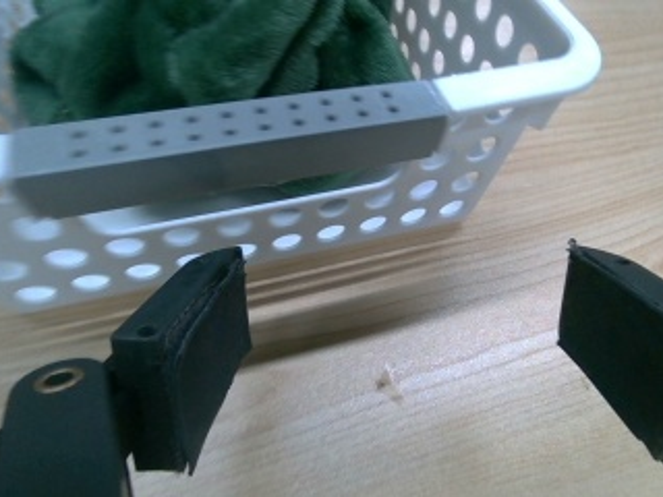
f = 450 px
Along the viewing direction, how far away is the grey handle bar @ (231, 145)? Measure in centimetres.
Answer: around 8.3 cm
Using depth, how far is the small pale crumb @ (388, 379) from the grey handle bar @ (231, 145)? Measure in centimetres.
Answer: around 8.7 cm
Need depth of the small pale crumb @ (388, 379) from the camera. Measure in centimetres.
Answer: around 13.6 cm
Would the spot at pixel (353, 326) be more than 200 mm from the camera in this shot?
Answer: no
